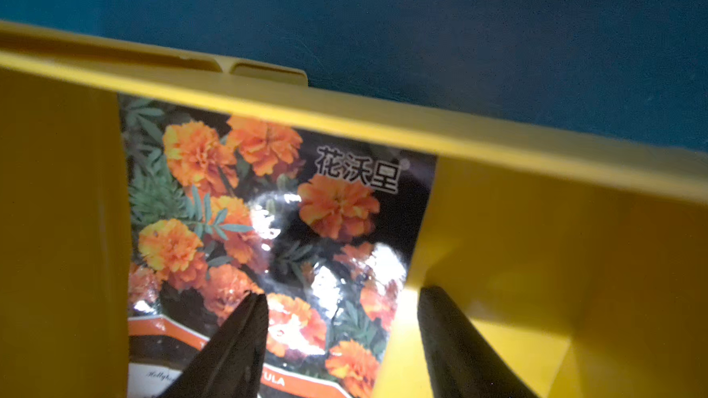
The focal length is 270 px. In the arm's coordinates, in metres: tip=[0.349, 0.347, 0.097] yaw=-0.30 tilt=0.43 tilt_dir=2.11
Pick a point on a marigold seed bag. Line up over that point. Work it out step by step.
Marigold seed bag: at (268, 201)
Going straight down, the gripper lands at: (358, 295)
Gap right in the picture ≈ -0.035 m
Gap up in the picture ≈ 0.034 m
Picture right, in the arm's axes = (cos(yaw), sin(yaw)) = (cos(-0.30), sin(-0.30)) = (0.955, -0.296)
Picture up, in the arm's axes = (-sin(yaw), cos(yaw)) = (0.296, 0.955)
Move = gap right × picture right + gap up × picture up = -0.035 × (0.955, -0.296) + 0.034 × (0.296, 0.955) = (-0.023, 0.043) m
Target = tip + move = (0.349, 0.347) + (-0.023, 0.043) = (0.326, 0.390) m
Length of the move = √((-0.023)² + 0.043²) = 0.049 m
Already lined up (within 0.02 m)? 0.049 ≥ 0.02, so no
